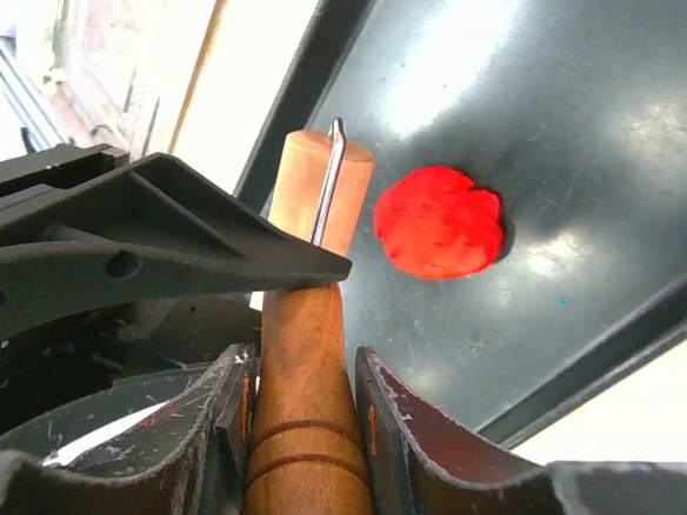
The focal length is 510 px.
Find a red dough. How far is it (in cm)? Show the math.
Location: (439, 232)
Opposite edges: (438, 167), (438, 279)
Size in pixels = 279 - 167 = 112 px
Physical size ≈ 6.0 cm
Distance from the camera = focal length × physical size / size in pixels = 510 × 6.0 / 112 = 27.3 cm
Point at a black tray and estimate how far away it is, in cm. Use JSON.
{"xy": [626, 108], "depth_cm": 21.1}
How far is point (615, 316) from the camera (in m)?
0.233
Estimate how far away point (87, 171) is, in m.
0.164
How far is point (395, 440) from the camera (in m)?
0.081
